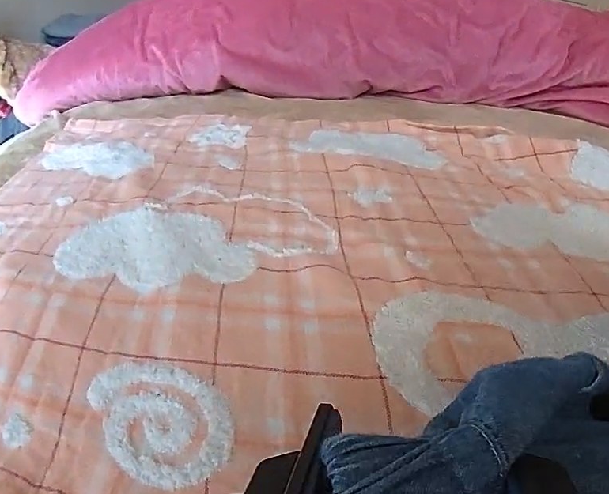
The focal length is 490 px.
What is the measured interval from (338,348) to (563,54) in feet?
2.165

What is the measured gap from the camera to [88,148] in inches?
19.29

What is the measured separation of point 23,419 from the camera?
0.635 ft

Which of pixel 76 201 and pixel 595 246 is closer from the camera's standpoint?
pixel 595 246

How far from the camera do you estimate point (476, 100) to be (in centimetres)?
68.7

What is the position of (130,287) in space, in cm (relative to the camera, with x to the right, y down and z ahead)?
(-10.4, 2.1, 27.5)

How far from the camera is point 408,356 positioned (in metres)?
0.223

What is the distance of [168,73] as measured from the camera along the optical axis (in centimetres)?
68.6

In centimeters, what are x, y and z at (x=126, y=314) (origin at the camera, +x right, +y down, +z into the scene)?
(-9.9, 3.4, 25.4)

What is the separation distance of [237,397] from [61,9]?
7.885 feet

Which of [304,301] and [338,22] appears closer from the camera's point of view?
[304,301]

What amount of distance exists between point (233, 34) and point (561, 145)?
47.9cm

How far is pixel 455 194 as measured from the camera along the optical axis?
1.251 ft

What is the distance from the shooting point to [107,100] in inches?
28.05

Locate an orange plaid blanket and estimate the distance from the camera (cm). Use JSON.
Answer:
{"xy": [250, 274], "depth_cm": 28.4}

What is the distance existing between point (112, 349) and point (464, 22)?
2.208 feet

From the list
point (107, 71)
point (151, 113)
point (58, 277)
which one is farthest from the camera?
point (107, 71)

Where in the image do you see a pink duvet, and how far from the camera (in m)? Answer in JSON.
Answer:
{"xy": [408, 37], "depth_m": 0.660}

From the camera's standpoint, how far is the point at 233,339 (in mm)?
236
